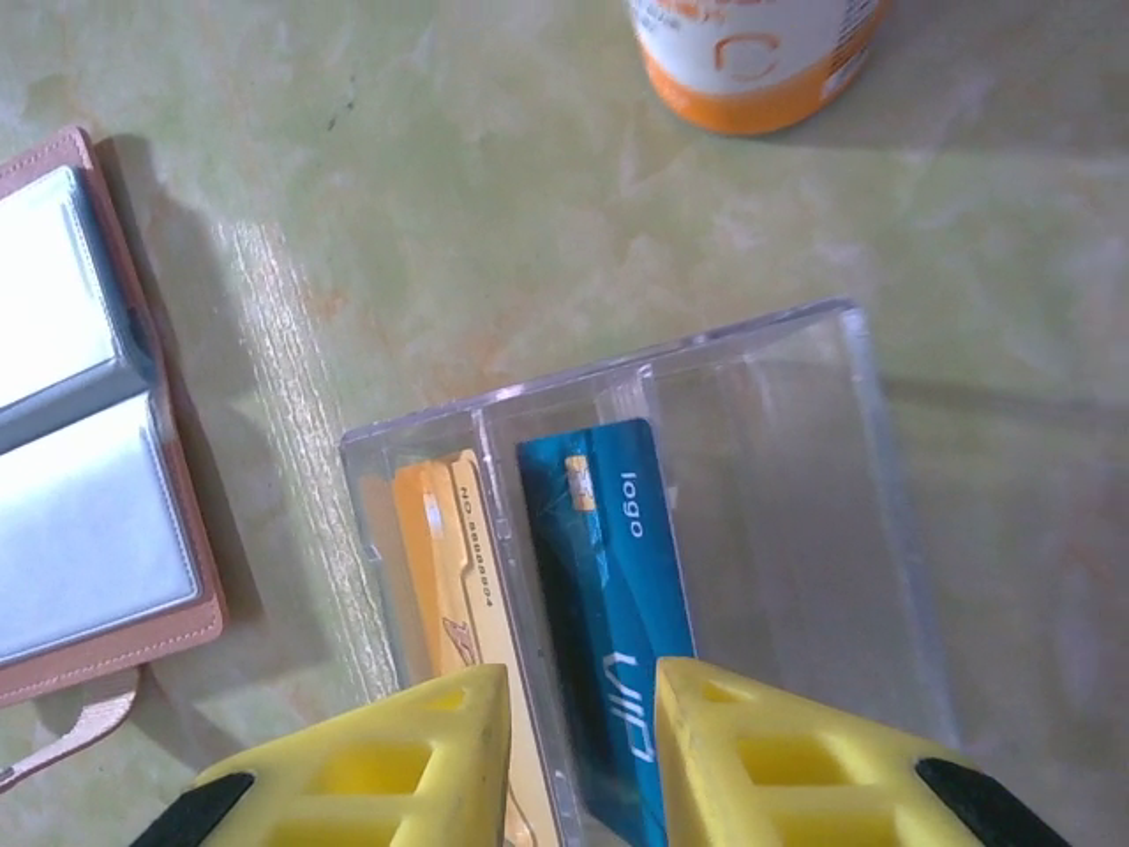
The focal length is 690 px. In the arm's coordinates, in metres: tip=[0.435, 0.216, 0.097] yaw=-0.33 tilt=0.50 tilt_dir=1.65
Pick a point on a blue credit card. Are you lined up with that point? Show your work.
Blue credit card: pixel (590, 480)
Going straight down, the gripper lands at: (620, 627)
Offset right in the image ~ -0.005 m
Offset up in the image ~ 0.027 m
Image right, in the arm's axes = (cos(yaw), sin(yaw)) = (cos(-0.33), sin(-0.33)) = (0.946, -0.324)
Image up, in the arm's axes = (-sin(yaw), cos(yaw)) = (0.324, 0.946)
Move = offset right * image right + offset up * image up = -0.005 * (0.946, -0.324) + 0.027 * (0.324, 0.946) = (0.004, 0.027) m
New position = tip + move = (0.435, 0.216) + (0.004, 0.027) = (0.439, 0.243) m
Length of the move = sqrt(0.004**2 + 0.027**2) = 0.027 m
Lined up (within 0.02 m)? 0.027 >= 0.02, so no
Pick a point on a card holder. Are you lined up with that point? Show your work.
Card holder: pixel (108, 569)
Going straight down, the gripper lands at: (620, 627)
Offset right in the image ~ -0.157 m
Offset up in the image ~ 0.001 m
Image right, in the arm's axes = (cos(yaw), sin(yaw)) = (cos(-0.33), sin(-0.33)) = (0.946, -0.324)
Image up, in the arm's axes = (-sin(yaw), cos(yaw)) = (0.324, 0.946)
Move = offset right * image right + offset up * image up = -0.157 * (0.946, -0.324) + 0.001 * (0.324, 0.946) = (-0.148, 0.052) m
New position = tip + move = (0.435, 0.216) + (-0.148, 0.052) = (0.287, 0.268) m
Length of the move = sqrt((-0.148)**2 + 0.052**2) = 0.157 m
Lined up (within 0.02 m)? 0.157 >= 0.02, so no
